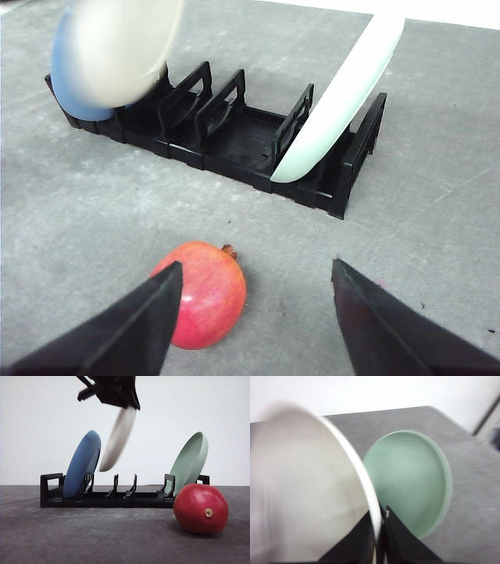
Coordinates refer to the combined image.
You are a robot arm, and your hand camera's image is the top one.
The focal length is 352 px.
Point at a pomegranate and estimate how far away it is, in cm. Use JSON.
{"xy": [207, 293], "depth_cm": 25.2}
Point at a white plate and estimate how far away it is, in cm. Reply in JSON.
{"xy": [121, 47], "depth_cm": 38.2}
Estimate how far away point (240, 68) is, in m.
0.566
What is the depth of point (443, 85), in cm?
49.4
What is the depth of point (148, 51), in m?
0.415
